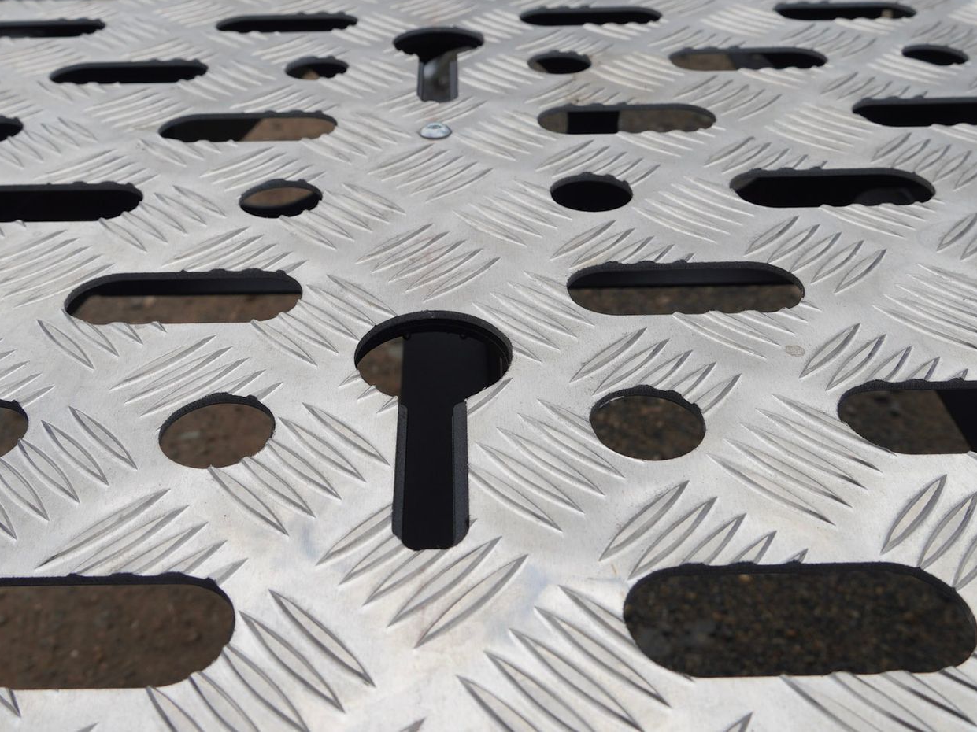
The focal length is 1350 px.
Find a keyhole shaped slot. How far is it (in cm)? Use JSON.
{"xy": [433, 415], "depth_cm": 49.3}
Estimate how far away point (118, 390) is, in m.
0.460
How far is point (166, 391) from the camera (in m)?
0.459
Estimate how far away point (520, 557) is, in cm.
41.4
